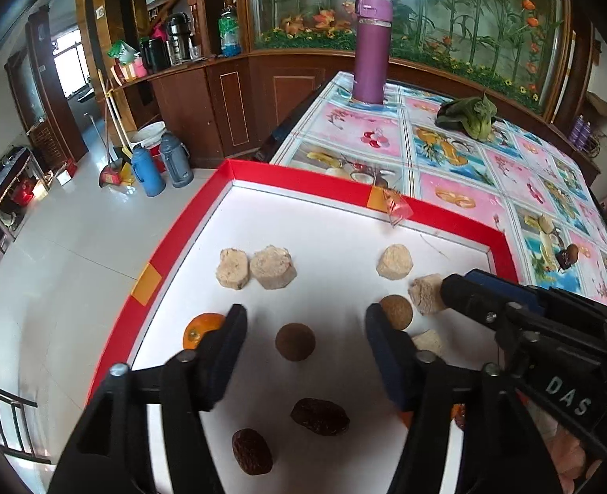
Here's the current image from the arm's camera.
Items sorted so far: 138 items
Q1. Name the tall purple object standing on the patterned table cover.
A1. It looks like a purple flask or bottle.

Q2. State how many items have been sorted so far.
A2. 138 items

Q3. Tell me the distance from the viewpoint to the brown round fruit @ column 295, row 341.
A3. 120 millimetres

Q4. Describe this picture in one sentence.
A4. A black gripper is held over a white tray with a red rim holding pale chunks, round brown items and dark wrinkled pieces, beside a table with a colourful patterned cover in a tiled room.

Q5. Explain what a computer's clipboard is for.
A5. It temporarily holds copied or cut content so that it can be pasted somewhere else.

Q6. Distance of the purple flask @ column 372, row 46 from the lens?
A6. 299 millimetres

Q7. Find which of the red-rimmed white tray @ column 347, row 185 and the beige chunk @ column 426, row 293 lies farther from the camera.
A7. The red-rimmed white tray

